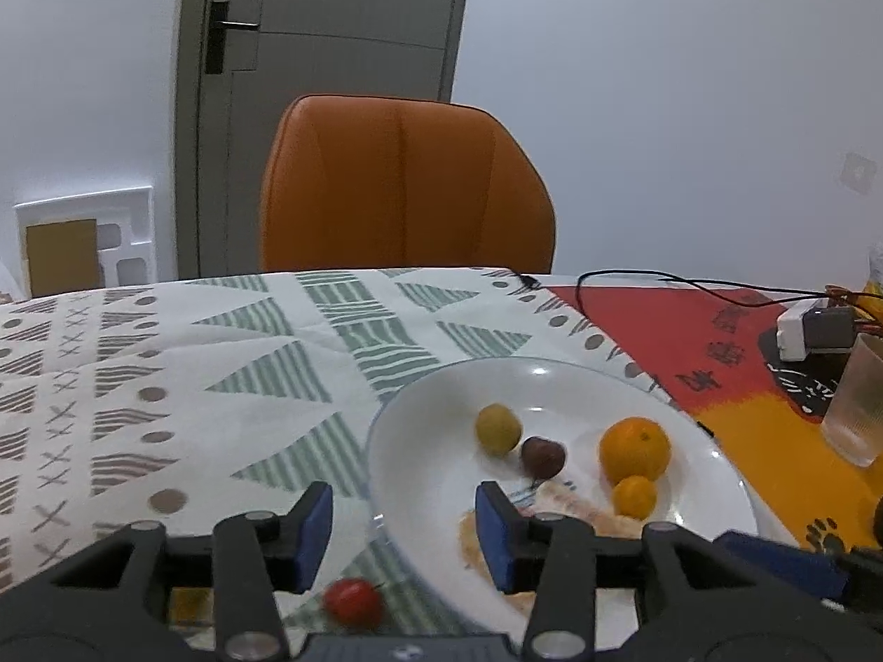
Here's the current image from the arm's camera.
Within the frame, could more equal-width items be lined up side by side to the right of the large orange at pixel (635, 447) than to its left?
no
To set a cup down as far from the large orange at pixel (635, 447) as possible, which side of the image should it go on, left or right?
left
